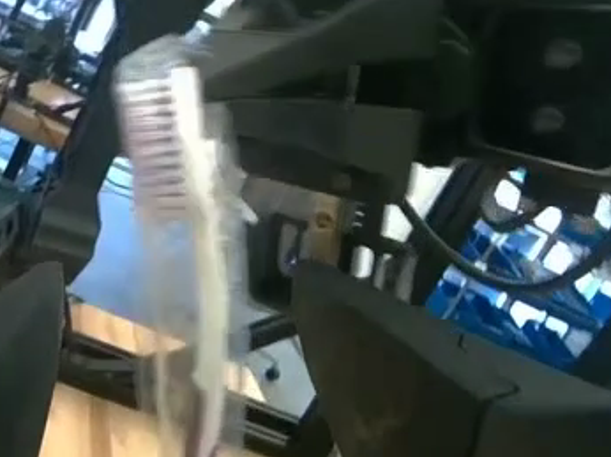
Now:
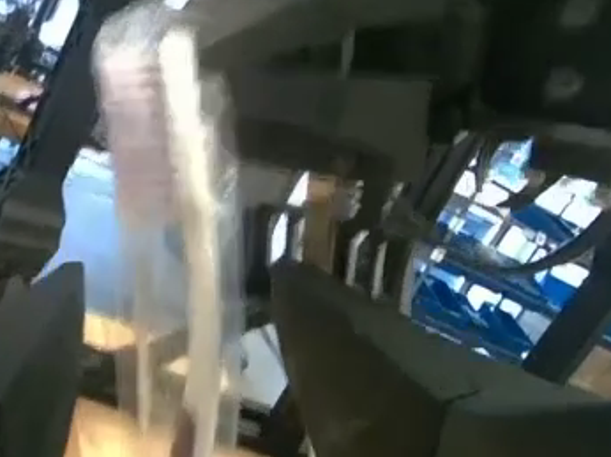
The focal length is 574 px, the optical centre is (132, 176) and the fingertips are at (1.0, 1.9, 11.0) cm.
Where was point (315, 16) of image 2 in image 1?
[313, 53]
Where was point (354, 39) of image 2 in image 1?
[359, 71]
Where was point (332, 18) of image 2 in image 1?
[330, 55]
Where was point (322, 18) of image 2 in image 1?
[320, 55]
